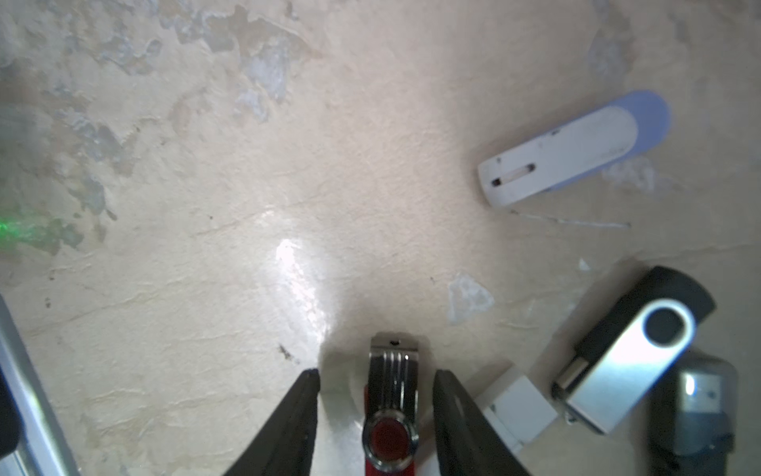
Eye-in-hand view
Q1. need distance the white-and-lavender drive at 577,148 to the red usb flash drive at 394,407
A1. 10.0 cm.

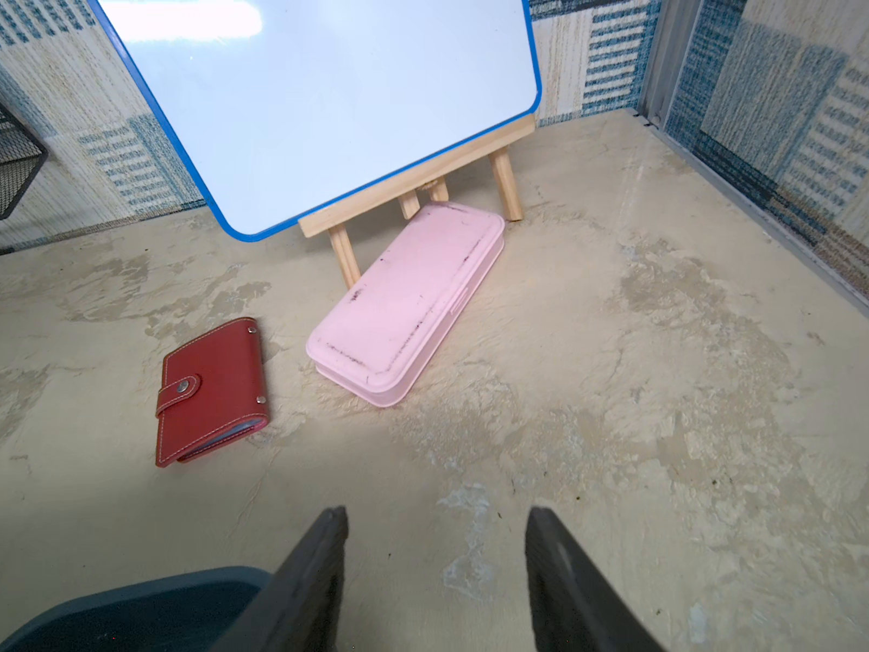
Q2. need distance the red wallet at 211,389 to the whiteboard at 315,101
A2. 22.2 cm.

